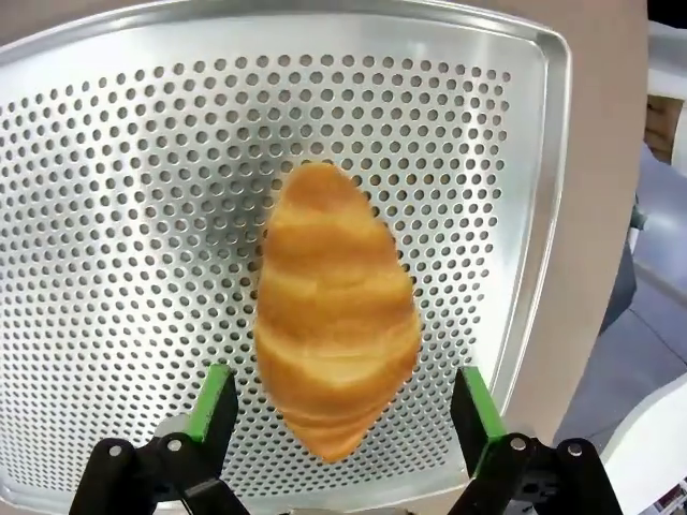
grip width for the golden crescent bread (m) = 0.064
